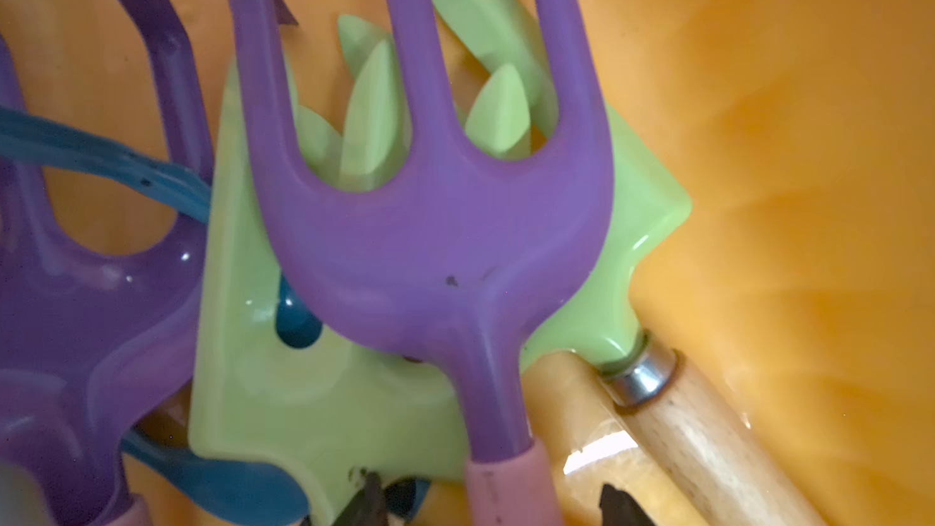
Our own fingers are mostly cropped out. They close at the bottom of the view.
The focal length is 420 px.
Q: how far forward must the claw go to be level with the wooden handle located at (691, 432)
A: Roughly 1 centimetre
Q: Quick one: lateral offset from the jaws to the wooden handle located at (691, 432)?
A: Right: 5 centimetres
